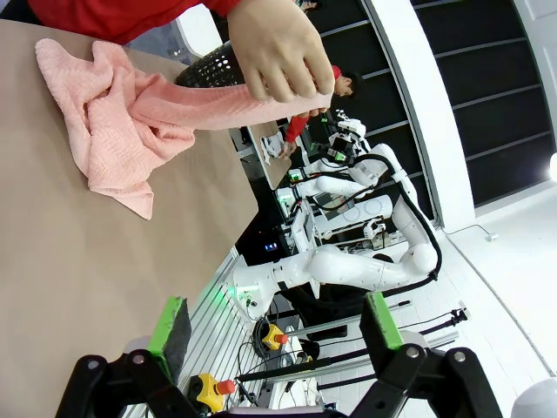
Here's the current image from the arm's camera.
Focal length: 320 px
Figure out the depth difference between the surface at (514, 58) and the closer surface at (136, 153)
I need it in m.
2.670 m
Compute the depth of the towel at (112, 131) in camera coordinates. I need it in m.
0.437 m
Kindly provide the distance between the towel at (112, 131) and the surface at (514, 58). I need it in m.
4.973 m
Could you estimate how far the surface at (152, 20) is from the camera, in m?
0.558 m
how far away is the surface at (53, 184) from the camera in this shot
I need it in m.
0.359 m
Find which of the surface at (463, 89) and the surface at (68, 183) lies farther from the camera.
the surface at (463, 89)
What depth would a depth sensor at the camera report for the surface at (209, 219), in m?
0.808 m
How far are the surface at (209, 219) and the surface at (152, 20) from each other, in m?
0.508 m
